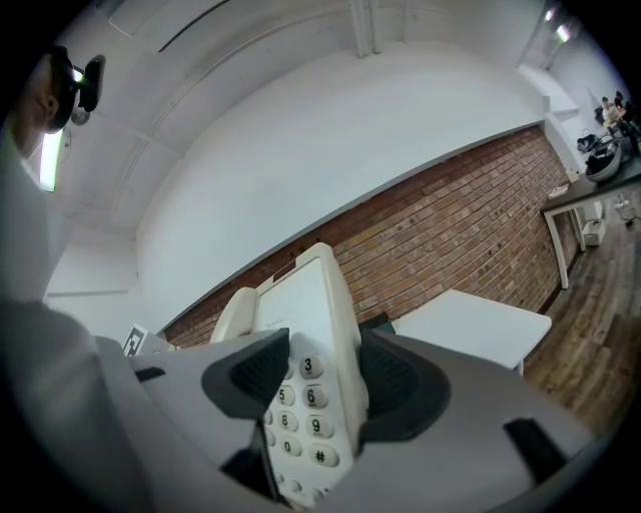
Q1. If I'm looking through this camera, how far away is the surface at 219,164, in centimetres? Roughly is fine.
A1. Approximately 100 centimetres

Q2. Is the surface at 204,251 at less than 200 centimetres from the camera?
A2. Yep

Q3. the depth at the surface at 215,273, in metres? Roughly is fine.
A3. Approximately 0.94 metres

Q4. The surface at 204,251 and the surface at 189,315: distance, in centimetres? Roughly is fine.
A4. Approximately 81 centimetres

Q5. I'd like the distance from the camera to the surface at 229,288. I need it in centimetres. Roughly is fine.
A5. Approximately 107 centimetres

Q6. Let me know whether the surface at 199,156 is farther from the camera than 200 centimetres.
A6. Nope

